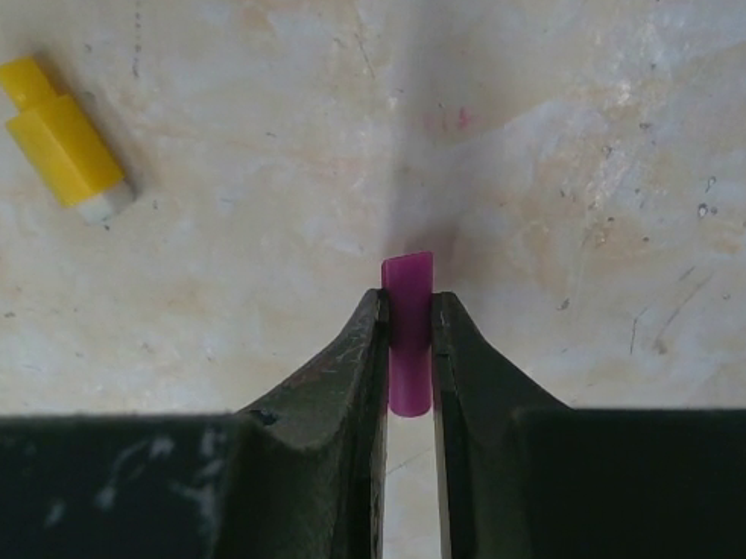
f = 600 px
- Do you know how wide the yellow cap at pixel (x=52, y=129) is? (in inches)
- It's about 0.6 inches across.
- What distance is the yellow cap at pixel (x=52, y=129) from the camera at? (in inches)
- Its depth is about 5.4 inches.
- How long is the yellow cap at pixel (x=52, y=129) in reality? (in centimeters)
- Estimated 3.5 centimeters.
